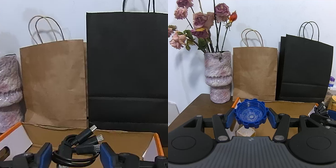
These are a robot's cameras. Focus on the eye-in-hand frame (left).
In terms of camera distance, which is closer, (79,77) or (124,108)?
(124,108)

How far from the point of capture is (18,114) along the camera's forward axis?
50.6 centimetres

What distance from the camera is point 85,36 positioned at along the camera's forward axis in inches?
18.97

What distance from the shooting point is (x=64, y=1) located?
46.9 cm

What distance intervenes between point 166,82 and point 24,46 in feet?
1.421

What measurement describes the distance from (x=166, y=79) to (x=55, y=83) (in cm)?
28.4

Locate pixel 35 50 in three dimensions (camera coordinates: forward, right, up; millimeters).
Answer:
(472, -139, 98)

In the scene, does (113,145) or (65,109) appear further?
(65,109)

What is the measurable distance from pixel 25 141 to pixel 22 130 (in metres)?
0.028

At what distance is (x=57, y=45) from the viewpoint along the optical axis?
44.7cm

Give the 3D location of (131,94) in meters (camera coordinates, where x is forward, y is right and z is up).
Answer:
(0.380, 0.110, -0.021)

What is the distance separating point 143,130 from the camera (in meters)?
0.389

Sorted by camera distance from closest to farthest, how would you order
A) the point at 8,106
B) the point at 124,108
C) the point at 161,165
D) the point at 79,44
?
the point at 161,165, the point at 124,108, the point at 79,44, the point at 8,106

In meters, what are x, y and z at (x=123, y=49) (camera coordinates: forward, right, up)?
(0.367, 0.089, 0.079)

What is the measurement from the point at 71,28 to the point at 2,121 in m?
0.352

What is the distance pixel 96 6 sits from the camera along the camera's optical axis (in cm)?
45.7

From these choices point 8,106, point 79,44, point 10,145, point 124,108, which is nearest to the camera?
point 10,145

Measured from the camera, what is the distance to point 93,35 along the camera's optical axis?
1.231 feet

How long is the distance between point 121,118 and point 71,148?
27.5 cm

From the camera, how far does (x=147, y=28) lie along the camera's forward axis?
0.345m

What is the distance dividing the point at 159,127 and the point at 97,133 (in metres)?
0.158

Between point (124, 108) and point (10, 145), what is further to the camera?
point (124, 108)

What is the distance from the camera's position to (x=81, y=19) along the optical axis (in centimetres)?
47.3
